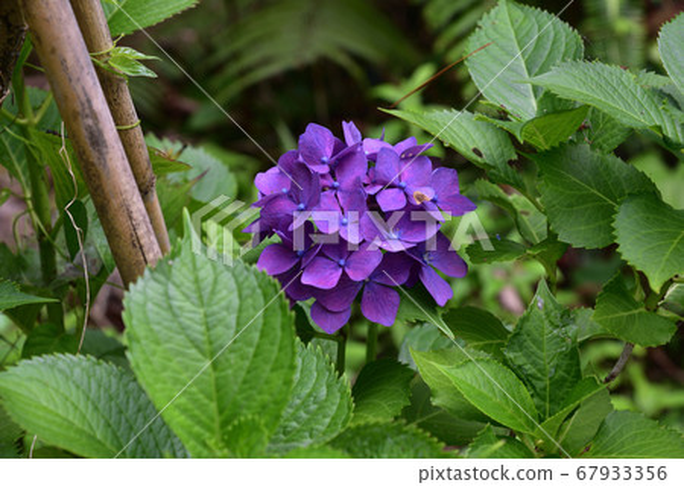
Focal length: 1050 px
I'm wondering whether the purple hydrangea flower head at 357,225 is less wide than 31 centimetres. Answer: yes
What's nearer the camera in this picture, the thin white thread at 78,231 or the green leaf at 210,347? Tell me briefly. Answer: The green leaf.
Am I right that the green leaf at 210,347 is wider than 6 centimetres? Answer: yes
